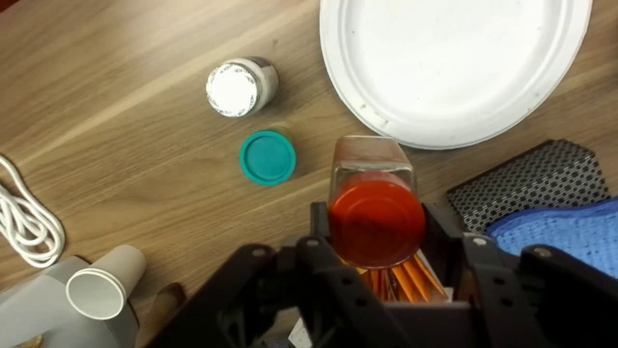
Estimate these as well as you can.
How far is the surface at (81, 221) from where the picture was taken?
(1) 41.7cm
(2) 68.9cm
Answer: 1
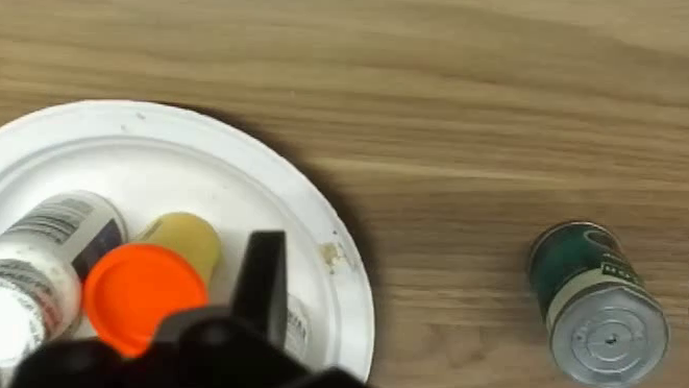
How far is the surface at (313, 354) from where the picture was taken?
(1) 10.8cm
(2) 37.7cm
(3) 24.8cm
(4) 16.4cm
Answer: 2
